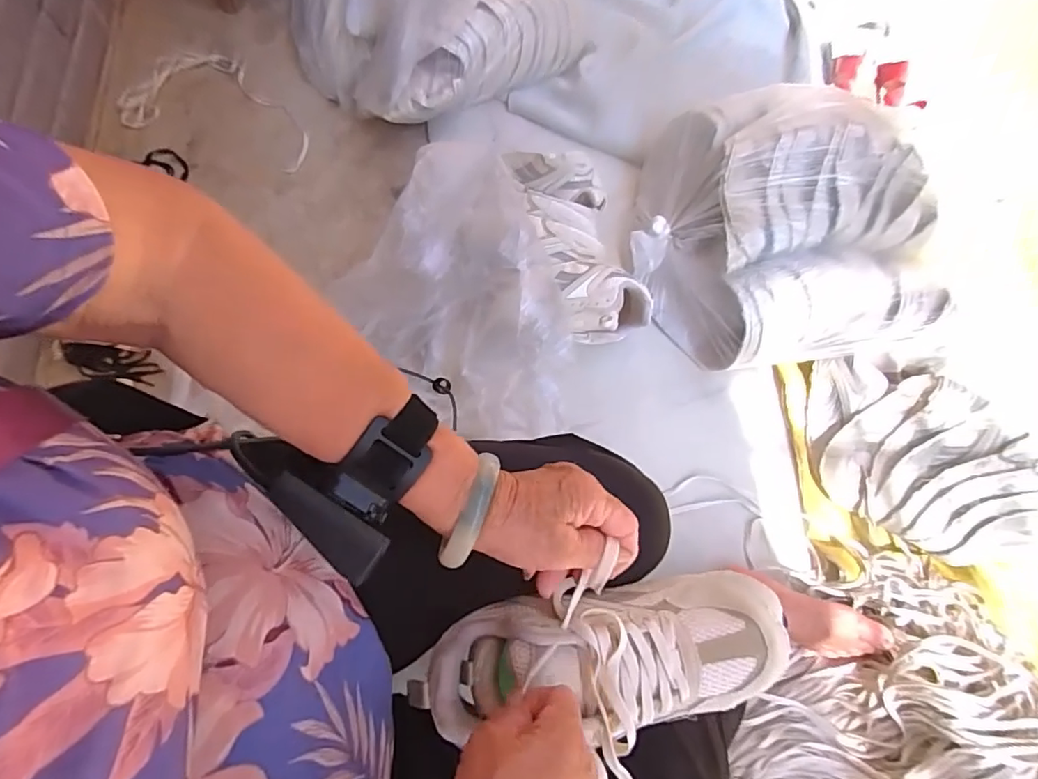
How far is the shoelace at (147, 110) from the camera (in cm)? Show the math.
Edge pixels: (123, 91), (309, 145)
True size ≈ 34.7 cm
Size in the image = √((309 − 123)² + (145 − 91)²) = 194 px
Focal length ≈ 560 px
Distance = focal length × true size ÷ size in the image = 560 × 34.7 ÷ 194 = 100.2 cm
